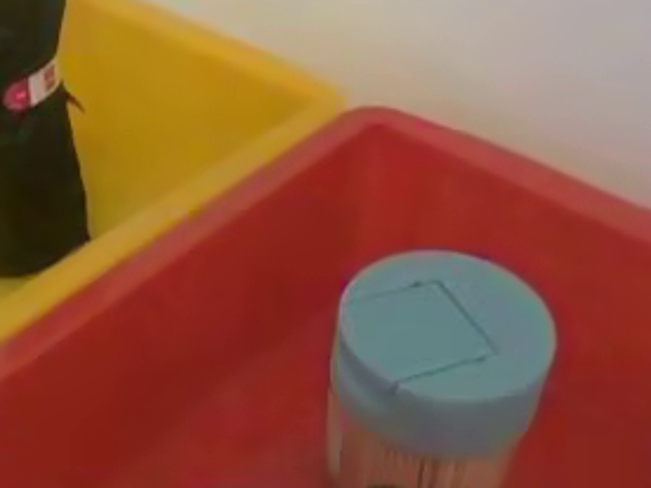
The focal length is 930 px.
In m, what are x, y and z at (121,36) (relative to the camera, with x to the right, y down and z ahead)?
(-0.079, -0.080, 0.356)

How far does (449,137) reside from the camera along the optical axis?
30.4 centimetres

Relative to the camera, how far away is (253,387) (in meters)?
0.293

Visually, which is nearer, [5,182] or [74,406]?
[74,406]

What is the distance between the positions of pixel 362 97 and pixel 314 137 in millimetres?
97

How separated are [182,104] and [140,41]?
30 mm

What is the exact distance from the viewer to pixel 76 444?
240mm

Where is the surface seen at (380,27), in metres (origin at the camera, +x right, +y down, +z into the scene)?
(0.020, -0.082, 0.367)

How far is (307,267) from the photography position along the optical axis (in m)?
0.301

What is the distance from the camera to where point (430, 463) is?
0.676ft

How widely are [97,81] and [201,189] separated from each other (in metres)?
0.129

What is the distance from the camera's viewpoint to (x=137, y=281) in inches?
9.29

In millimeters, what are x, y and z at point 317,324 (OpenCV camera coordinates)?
(-3, 27, 315)

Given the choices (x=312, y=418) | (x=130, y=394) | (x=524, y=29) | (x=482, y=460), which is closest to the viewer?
(x=482, y=460)

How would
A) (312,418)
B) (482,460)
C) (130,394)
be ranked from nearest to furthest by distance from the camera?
1. (482,460)
2. (130,394)
3. (312,418)

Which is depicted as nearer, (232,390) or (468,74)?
(232,390)

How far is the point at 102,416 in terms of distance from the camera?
0.801 feet

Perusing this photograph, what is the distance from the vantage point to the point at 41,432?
226 mm

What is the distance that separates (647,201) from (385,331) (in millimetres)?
160

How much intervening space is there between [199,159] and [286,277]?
0.081 m

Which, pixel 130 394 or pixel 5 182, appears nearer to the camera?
pixel 130 394

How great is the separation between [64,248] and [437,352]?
170mm

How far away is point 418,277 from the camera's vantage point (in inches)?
8.68
